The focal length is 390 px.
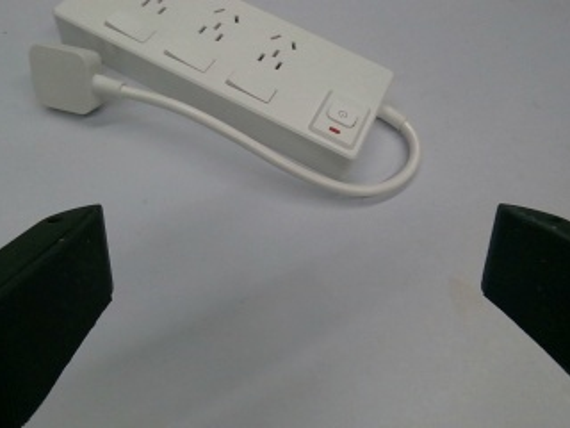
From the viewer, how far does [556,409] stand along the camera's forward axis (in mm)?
208

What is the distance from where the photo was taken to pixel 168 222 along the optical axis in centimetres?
21.6

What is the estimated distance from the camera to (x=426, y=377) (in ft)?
0.67

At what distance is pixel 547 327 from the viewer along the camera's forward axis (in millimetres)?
82

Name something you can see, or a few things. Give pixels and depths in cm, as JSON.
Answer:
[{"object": "power strip", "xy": [250, 61], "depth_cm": 24.9}]

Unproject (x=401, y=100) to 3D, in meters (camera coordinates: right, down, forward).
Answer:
(0.087, -0.085, 0.292)

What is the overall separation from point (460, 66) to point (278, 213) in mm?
211

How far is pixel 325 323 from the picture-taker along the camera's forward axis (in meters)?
0.21

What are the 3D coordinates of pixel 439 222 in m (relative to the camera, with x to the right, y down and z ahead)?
(0.097, 0.005, 0.248)

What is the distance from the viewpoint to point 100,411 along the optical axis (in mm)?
170

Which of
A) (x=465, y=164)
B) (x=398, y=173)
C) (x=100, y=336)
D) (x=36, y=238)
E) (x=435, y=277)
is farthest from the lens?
(x=465, y=164)

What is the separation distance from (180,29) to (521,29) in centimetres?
31.0

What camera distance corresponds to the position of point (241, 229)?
222 millimetres

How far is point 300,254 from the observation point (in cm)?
22.1

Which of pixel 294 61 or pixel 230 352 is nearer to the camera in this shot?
pixel 230 352

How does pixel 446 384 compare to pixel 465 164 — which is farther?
pixel 465 164

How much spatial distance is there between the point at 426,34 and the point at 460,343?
254 millimetres

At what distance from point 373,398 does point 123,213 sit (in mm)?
164
